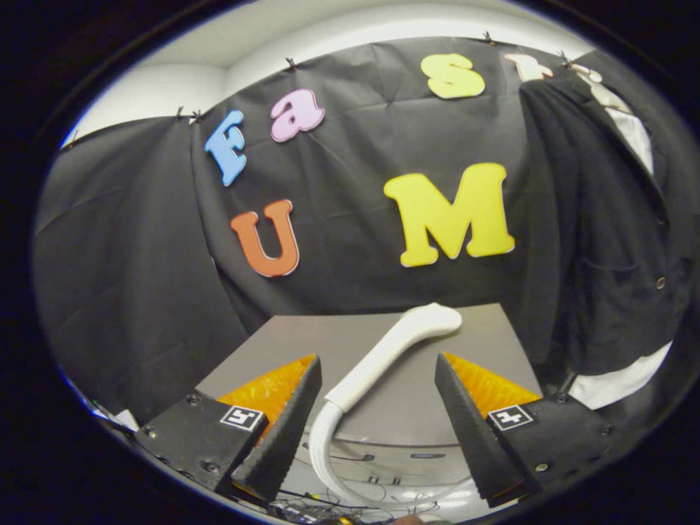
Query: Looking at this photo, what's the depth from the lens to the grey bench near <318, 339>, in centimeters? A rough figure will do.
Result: 41 cm
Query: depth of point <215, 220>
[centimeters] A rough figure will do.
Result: 84 cm
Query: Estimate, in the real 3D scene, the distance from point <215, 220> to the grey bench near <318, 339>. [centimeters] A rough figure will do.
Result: 75 cm
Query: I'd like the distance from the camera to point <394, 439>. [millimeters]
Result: 167 mm
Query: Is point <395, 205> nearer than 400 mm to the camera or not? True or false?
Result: false
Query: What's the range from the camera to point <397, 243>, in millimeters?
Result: 715 mm
